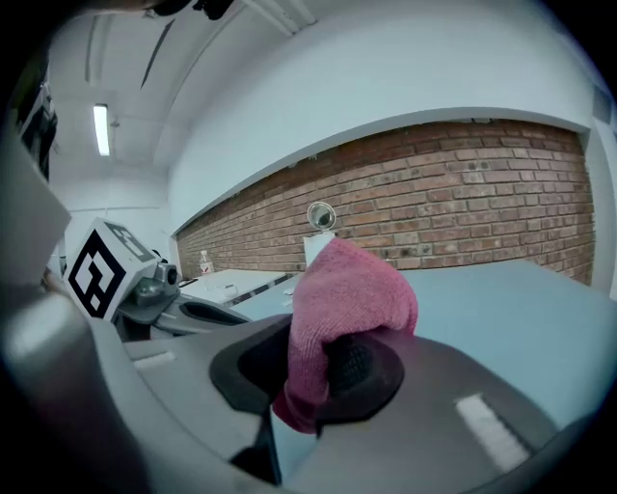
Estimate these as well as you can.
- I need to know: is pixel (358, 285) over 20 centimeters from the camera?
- No
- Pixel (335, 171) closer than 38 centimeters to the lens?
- No
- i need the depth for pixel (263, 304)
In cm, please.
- 48.1 centimeters
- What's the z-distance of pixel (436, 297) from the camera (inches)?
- 12.7 inches
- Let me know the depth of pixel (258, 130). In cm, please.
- 82.0 centimeters
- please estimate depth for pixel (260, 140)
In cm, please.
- 81.4 centimeters
